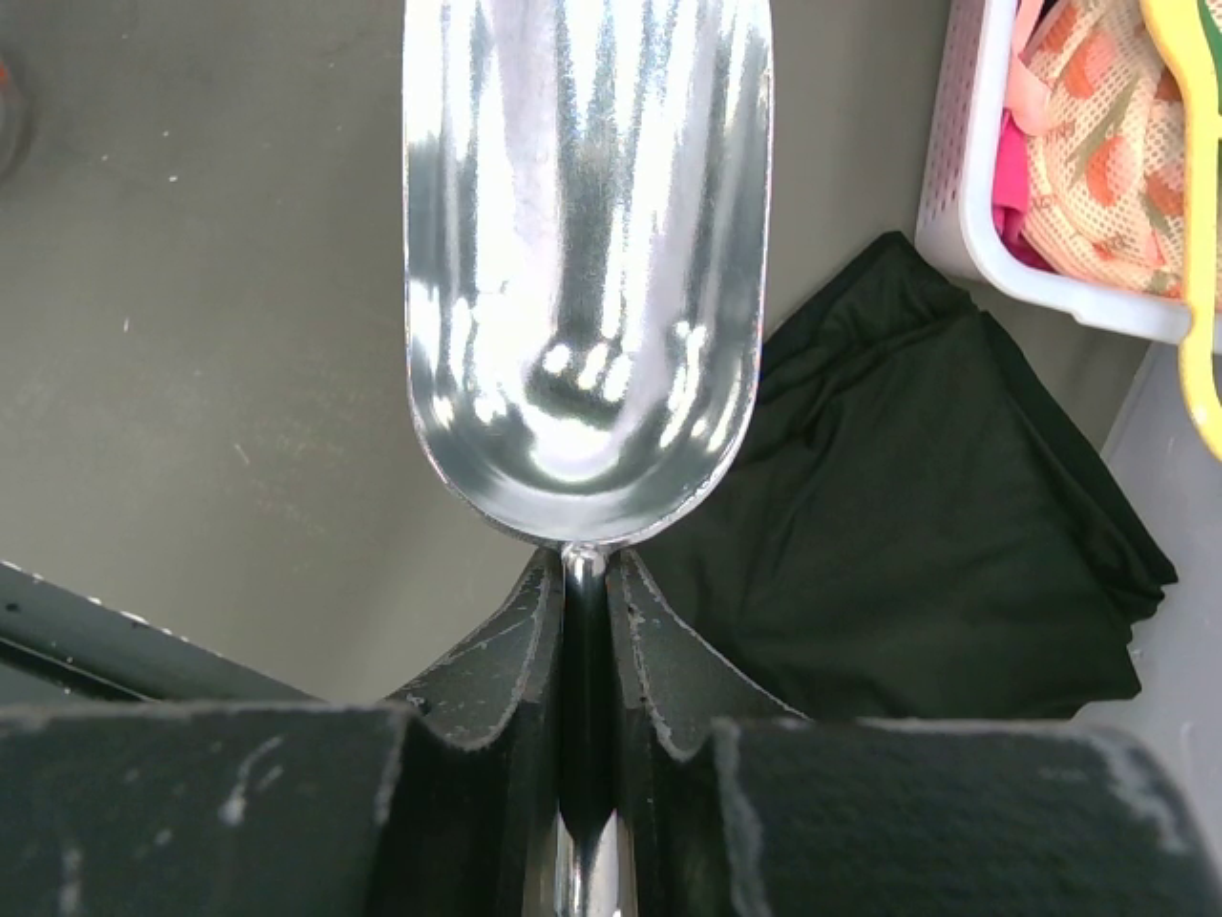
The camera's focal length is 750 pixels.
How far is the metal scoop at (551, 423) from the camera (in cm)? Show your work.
True size: about 5.6 cm
Edges: (415, 423), (745, 423)
Apparent size = 745 - 415 = 330 px
Depth = focal length * true size / apparent size = 750 * 5.6 / 330 = 12.7 cm
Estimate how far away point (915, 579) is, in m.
0.38
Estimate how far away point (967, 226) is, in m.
0.31
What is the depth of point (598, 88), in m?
0.12
